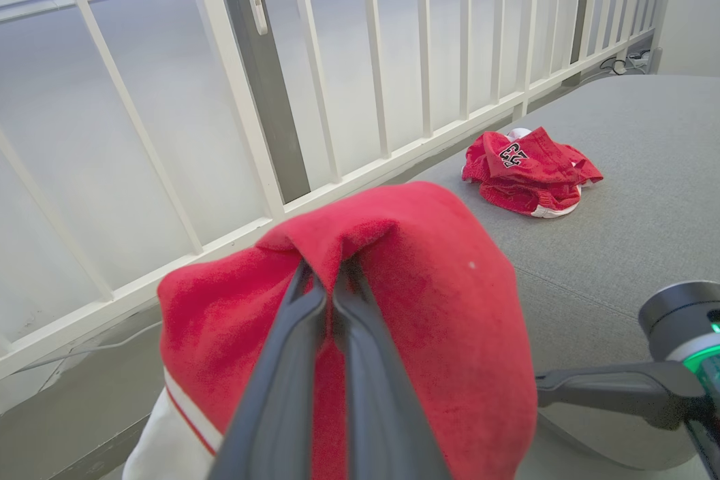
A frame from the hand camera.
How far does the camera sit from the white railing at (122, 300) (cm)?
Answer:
66.7cm
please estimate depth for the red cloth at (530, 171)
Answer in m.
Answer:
0.453m
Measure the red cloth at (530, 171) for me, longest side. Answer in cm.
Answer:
16.7cm
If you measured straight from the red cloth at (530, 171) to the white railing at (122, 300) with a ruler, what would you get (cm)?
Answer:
75.3cm
